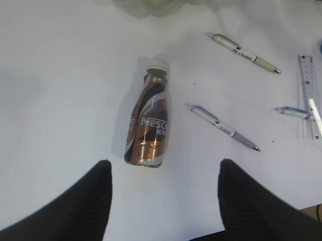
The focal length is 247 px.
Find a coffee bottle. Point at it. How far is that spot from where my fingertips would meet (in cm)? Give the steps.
Where the fingertips would meet: pixel (166, 177), depth ≈ 12.0 cm
Coffee bottle: pixel (149, 121), depth ≈ 35.0 cm
Ahead = object depth - fingertip depth = 35.0 - 12.0 = 23.0 cm
Right of the fingertips ≈ -1.9 cm
Down from the fingertips ≈ -1.9 cm
Distance = sqrt(ahead^2 + right^2 + down^2) = sqrt(23.0^2 + (-1.9)^2 + (-1.9)^2) = 23.2 cm
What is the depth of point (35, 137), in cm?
37.9
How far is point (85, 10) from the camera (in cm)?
40.9
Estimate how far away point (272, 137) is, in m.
0.44
